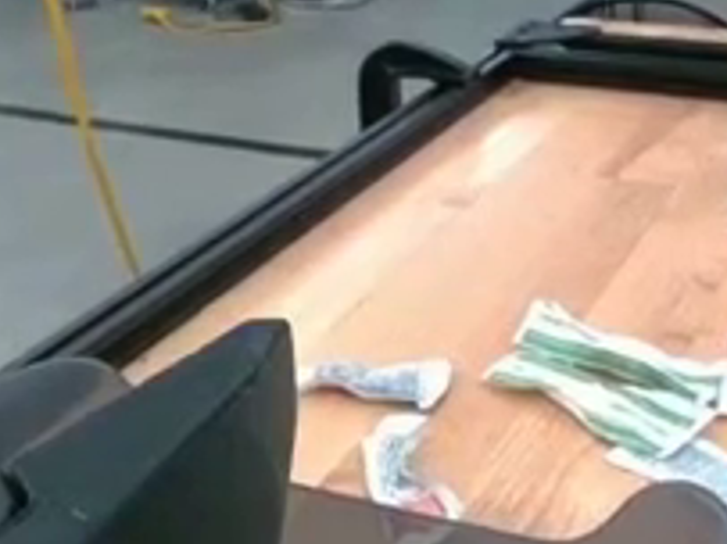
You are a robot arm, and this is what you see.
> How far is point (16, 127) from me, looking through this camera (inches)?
128.9 in.
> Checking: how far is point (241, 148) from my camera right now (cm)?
306.1 cm.
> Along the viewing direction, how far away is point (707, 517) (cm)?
35.6 cm.
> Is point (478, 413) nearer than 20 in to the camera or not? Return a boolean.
True
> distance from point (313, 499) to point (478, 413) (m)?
0.074 m.
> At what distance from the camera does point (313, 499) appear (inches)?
15.2 in.
